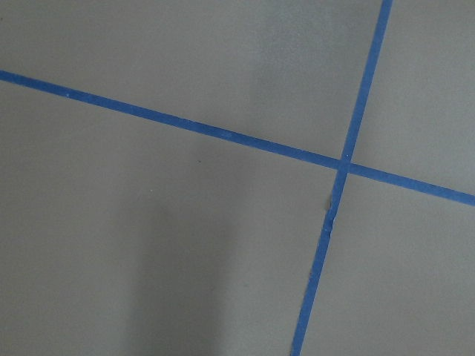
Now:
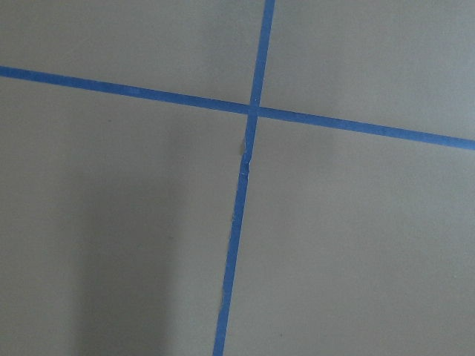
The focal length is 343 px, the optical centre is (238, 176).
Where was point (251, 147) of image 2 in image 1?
[337, 203]
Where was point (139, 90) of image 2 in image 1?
[231, 134]
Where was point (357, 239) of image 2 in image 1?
[439, 314]
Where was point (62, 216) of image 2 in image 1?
[143, 249]
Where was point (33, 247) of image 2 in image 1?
[112, 276]
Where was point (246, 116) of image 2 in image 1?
[335, 171]
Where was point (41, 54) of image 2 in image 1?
[142, 90]
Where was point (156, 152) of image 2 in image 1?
[241, 198]
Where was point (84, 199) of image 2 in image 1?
[166, 235]
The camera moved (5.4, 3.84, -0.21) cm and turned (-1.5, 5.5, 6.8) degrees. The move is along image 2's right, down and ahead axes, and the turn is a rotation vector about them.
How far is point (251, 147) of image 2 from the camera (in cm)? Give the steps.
In image 1: (337, 203)
Lens distortion: small
Corrected for the turn = (337, 203) rotated by (1.5, -5.5, -6.8) degrees = (304, 184)
Parallax in x = 304 - 251 = 53 px
Pixels from centre = 304 - 238 = 66 px
Depth = (focal length * move right - pixels from centre * move ahead) / parallax = (343 * 5.4 - 66 * (-0.21)) / 53 = (1852.2 - (-13.86)) / 53 = 1866.06 / 53 = 35.2 cm
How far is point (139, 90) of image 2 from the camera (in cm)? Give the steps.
In image 1: (231, 134)
Lens distortion: small
Corrected for the turn = (231, 134) rotated by (1.5, -5.5, -6.8) degrees = (192, 128)
Parallax in x = 192 - 139 = 53 px
Pixels from centre = 192 - 238 = -46 px
Depth = (focal length * move right - pixels from centre * move ahead) / parallax = (343 * 5.4 - (-46) * (-0.21)) / 53 = (1852.2 - 9.66) / 53 = 1842.54 / 53 = 34.8 cm
